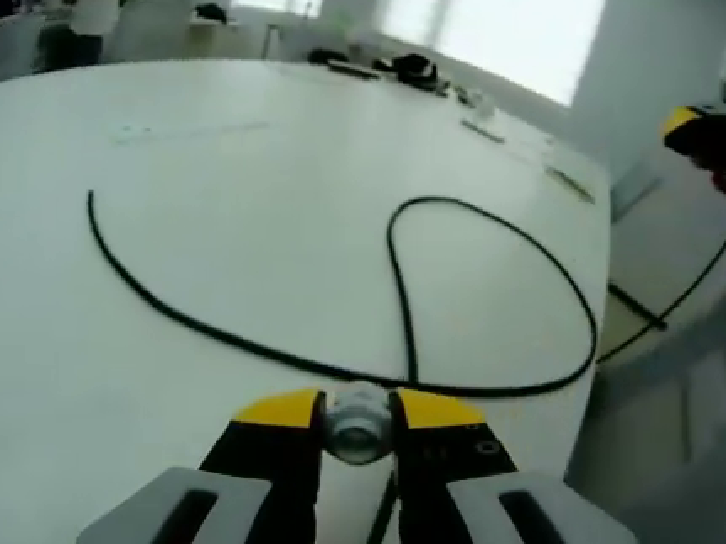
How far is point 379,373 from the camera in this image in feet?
0.760

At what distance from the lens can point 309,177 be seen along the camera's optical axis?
42.6 cm

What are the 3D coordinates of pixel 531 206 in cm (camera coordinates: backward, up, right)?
(-59.0, 11.3, 30.8)

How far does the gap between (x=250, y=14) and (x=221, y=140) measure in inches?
151.19

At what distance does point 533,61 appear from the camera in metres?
1.875

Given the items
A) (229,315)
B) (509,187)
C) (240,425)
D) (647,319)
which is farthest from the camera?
(647,319)

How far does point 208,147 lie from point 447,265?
0.339 m

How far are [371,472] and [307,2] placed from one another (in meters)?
3.646

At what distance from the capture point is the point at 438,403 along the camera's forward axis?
9.4 centimetres

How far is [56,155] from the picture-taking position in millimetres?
302

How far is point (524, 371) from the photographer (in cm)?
26.4

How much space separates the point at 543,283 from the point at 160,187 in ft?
1.446

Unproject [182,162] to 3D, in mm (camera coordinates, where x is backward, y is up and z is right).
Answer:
(-374, 127, -217)

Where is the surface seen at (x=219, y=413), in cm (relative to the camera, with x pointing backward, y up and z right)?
(-17.6, -8.1, -7.8)

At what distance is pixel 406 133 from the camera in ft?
2.369

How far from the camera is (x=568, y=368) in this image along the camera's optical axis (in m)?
0.279

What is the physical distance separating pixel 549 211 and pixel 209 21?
335.2cm

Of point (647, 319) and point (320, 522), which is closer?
point (320, 522)

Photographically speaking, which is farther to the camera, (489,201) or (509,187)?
(509,187)

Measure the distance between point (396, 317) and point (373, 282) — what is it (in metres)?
0.042

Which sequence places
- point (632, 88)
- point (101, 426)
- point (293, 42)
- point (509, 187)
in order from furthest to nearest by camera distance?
point (632, 88) > point (293, 42) > point (509, 187) > point (101, 426)

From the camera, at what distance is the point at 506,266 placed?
0.388 m

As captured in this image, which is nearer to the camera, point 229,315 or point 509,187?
point 229,315
